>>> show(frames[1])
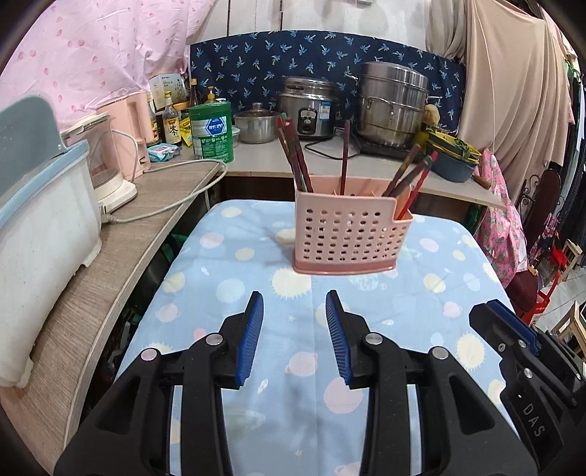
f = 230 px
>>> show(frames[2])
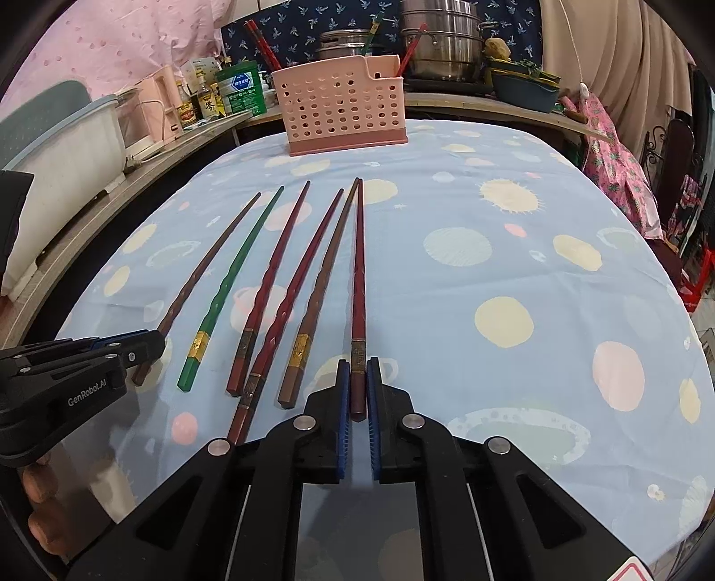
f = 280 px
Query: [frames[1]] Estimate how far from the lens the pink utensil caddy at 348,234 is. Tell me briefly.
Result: Roughly 31.8 cm.
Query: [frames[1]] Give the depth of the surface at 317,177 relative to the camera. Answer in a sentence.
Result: I'd say 32.7 cm.
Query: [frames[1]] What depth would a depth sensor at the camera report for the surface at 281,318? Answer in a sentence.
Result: The surface at 281,318 sits about 30.0 cm away.
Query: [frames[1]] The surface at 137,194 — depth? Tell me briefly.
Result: About 44.0 cm.
